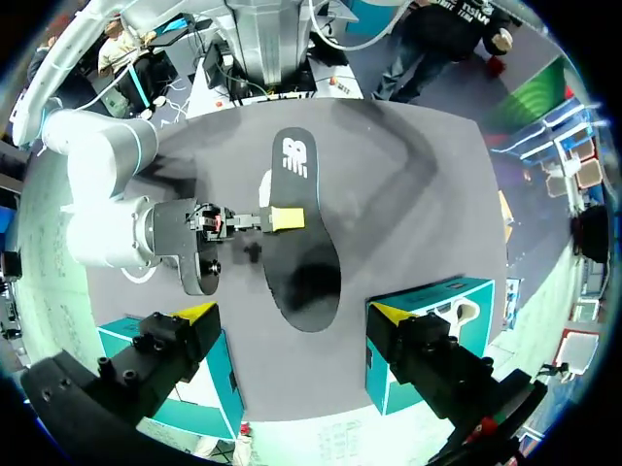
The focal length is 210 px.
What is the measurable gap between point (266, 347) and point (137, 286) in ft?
1.378

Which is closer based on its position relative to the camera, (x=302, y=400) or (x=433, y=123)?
(x=302, y=400)

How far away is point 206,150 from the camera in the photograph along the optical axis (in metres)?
0.501

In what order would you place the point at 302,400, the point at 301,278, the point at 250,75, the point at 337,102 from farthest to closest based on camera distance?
the point at 250,75 > the point at 337,102 > the point at 302,400 > the point at 301,278

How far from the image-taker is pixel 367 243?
50.0cm

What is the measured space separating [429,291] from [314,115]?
584mm

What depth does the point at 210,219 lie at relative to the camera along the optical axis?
0.198 m

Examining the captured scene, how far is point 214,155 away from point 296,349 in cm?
55.7

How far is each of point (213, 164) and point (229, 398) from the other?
61.3cm

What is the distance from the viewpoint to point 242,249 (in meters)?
0.482

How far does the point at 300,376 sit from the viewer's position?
455 millimetres

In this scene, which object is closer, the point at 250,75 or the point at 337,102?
the point at 337,102

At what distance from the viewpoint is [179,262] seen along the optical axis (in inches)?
7.71

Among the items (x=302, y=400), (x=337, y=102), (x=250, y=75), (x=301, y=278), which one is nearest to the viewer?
(x=301, y=278)

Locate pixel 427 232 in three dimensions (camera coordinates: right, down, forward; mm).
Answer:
(356, 0, 513)

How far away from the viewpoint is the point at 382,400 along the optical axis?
336 millimetres

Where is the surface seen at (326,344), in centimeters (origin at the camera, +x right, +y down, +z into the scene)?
(5.9, 28.6, 46.9)

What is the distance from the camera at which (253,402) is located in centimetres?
43.4

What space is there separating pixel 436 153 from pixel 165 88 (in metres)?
2.240

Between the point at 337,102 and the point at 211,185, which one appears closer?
the point at 211,185

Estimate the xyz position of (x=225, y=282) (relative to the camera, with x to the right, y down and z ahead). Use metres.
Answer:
(-0.189, 0.122, 0.471)

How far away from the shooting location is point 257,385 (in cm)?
44.3

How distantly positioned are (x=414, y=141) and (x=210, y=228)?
2.081 ft
